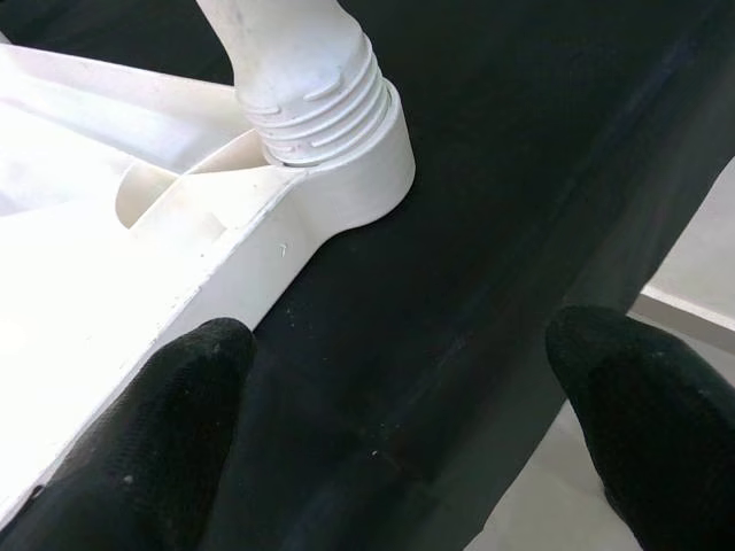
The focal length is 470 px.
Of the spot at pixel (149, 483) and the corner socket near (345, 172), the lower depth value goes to the spot at pixel (149, 483).
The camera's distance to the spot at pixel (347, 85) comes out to 0.17 m.
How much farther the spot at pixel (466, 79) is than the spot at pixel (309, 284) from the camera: 0.04 m.
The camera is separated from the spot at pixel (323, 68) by 0.16 m.
